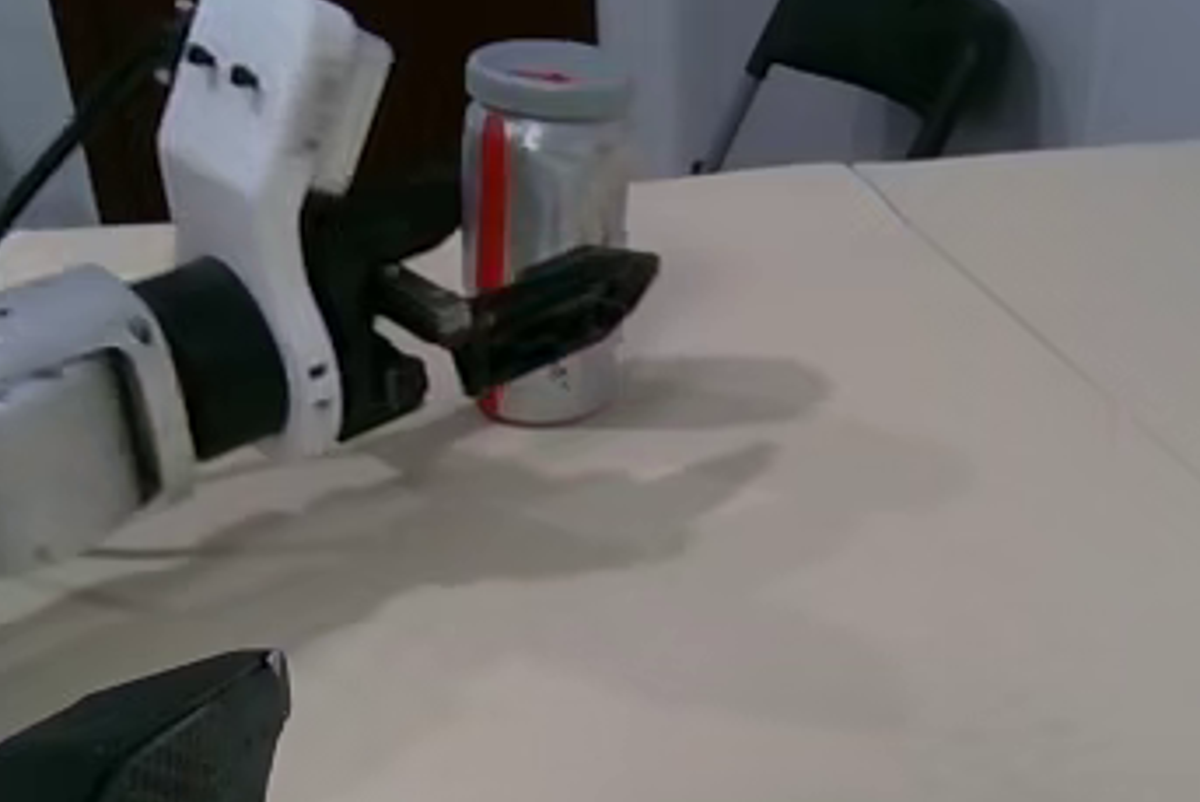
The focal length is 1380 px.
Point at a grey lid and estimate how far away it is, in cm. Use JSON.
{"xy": [526, 78], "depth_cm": 40.2}
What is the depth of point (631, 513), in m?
0.412
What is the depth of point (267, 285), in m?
0.332
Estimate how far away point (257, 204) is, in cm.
32.0
